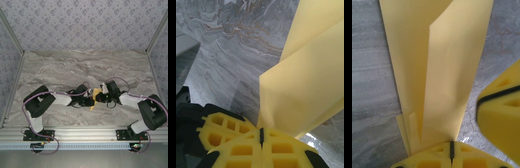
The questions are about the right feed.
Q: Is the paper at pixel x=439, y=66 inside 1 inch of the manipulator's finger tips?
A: no
